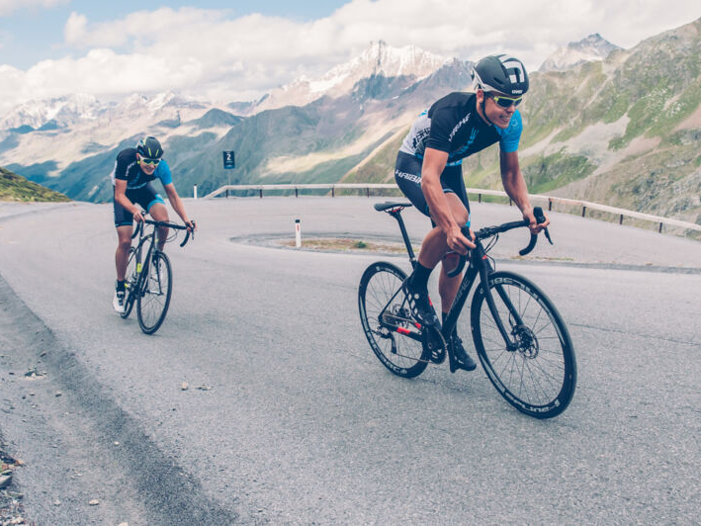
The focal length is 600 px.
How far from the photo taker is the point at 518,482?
3.28 meters

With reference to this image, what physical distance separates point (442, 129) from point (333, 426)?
2192 millimetres

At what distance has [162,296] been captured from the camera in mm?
7117

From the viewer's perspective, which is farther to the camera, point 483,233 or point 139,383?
point 139,383

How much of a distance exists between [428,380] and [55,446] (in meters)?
2.78

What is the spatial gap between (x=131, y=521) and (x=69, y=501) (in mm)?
489

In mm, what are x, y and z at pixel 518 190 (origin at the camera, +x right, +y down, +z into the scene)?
(1251, -541, 4505)

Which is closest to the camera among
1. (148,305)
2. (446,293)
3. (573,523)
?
(573,523)

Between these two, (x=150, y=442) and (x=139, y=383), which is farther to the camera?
(x=139, y=383)

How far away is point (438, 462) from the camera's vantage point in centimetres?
357

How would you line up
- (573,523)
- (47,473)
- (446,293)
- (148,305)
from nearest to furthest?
(573,523), (47,473), (446,293), (148,305)

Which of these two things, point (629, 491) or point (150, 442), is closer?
point (629, 491)

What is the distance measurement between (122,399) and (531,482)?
3210mm

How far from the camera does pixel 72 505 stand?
3.33 metres

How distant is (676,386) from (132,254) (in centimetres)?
634

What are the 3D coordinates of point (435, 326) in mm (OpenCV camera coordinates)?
(652, 488, 4638)

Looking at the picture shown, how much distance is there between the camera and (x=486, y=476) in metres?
3.37

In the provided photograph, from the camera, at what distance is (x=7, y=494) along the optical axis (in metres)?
3.43

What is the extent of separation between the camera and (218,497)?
10.8ft

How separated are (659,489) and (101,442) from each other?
344 cm

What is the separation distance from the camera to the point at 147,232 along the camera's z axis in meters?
8.27

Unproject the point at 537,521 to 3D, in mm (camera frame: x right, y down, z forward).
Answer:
(904, 1250, 2929)

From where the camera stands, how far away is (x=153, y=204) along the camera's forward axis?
311 inches
